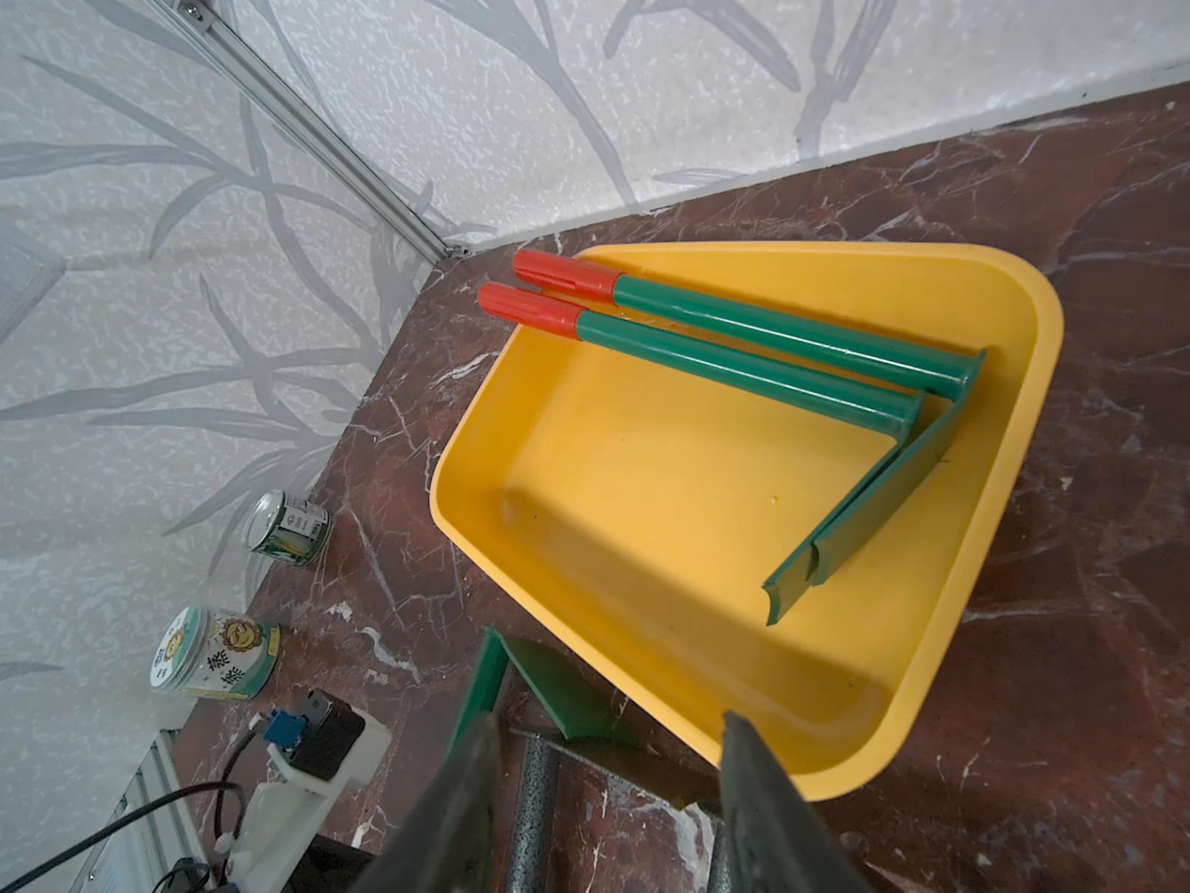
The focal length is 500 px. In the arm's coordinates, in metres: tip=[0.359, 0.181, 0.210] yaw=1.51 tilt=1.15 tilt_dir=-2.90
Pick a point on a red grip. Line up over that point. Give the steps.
Red grip: at (515, 305)
Where the gripper would land: (846, 783)
Offset right in the picture: about -0.157 m
Offset up in the picture: about 0.305 m
Picture right, in the arm's axes = (cos(yaw), sin(yaw)) = (cos(1.51), sin(1.51)) = (0.061, 0.998)
Picture up, in the arm's axes = (-sin(yaw), cos(yaw)) = (-0.998, 0.061)
Move = offset right * picture right + offset up * picture up = -0.157 * (0.061, 0.998) + 0.305 * (-0.998, 0.061) = (-0.314, -0.138) m
New position = tip + move = (0.359, 0.181) + (-0.314, -0.138) = (0.045, 0.043) m
Length of the move = sqrt((-0.314)^2 + (-0.138)^2) = 0.343 m
Lined up before moving (within 0.02 m)? 0.343 >= 0.02, so no
